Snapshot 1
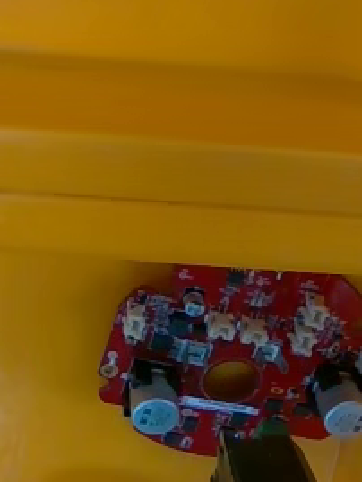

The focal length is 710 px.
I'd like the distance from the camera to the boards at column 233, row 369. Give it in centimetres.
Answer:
The boards at column 233, row 369 sit about 26.0 cm away.
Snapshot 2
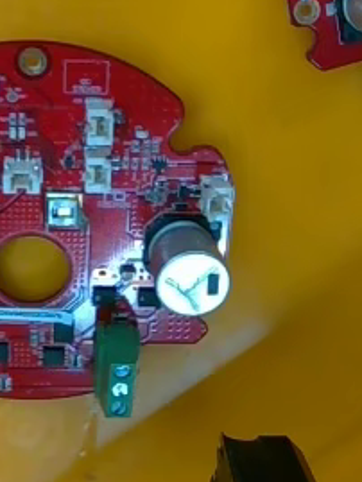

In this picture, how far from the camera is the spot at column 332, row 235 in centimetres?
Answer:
About 18.5 cm from the camera.
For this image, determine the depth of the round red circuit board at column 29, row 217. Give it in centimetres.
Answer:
15.8 cm from the camera.
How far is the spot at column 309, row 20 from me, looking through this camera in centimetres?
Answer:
Roughly 15.9 cm from the viewpoint.
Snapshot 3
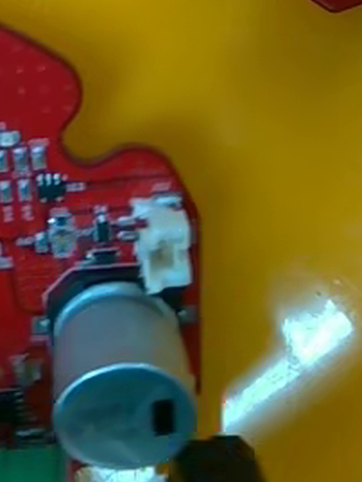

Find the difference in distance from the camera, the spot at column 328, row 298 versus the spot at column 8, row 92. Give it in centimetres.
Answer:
3.1 cm more distance.
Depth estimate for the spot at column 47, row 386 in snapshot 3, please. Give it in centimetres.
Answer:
About 10.4 cm.
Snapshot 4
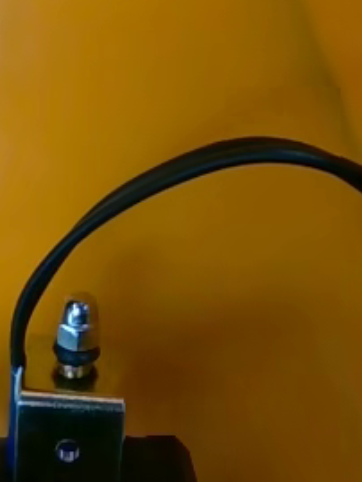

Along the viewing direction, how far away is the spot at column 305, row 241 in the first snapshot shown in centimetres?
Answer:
Roughly 17.4 cm from the viewpoint.
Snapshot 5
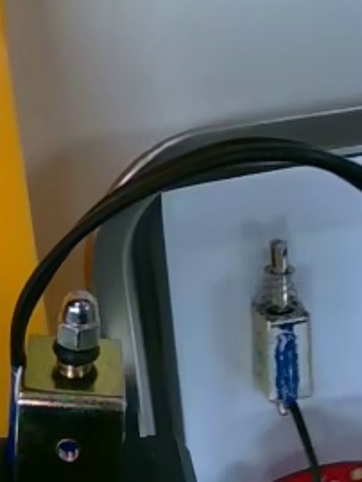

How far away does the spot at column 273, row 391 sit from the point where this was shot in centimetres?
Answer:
Estimated at 24.4 cm.
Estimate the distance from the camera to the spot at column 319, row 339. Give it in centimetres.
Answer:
About 25.7 cm from the camera.
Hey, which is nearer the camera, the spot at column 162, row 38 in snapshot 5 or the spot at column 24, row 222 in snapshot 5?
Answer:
That would be the spot at column 24, row 222 in snapshot 5.
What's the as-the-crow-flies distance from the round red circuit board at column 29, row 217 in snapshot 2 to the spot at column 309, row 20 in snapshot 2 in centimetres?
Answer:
roughly 7.7 cm
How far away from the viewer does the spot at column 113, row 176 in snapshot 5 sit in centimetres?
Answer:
The spot at column 113, row 176 in snapshot 5 sits about 22.0 cm away.
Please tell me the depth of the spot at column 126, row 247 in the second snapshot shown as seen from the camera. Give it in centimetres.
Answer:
Maybe 16.7 cm.
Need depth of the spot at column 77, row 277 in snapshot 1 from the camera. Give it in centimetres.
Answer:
It's roughly 23.9 cm from the lens.
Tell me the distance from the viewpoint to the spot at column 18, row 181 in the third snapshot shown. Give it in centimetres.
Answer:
8.7 cm.
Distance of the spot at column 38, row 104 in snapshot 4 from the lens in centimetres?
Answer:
Maybe 10.3 cm.
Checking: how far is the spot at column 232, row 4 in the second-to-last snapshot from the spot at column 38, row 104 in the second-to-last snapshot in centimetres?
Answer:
3.2 cm or so.
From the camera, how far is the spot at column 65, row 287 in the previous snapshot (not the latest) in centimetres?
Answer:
Looks like 11.3 cm.
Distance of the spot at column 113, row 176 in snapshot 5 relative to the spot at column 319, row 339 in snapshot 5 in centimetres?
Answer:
They're about 9.3 cm apart.
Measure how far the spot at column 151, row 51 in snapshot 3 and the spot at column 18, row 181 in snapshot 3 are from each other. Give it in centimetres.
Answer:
About 2.5 cm, straight-line.
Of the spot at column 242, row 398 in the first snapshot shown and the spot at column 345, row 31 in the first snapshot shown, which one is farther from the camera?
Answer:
I'd go with the spot at column 242, row 398 in the first snapshot shown.
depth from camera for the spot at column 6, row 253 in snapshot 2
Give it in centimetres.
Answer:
16.6 cm or so.
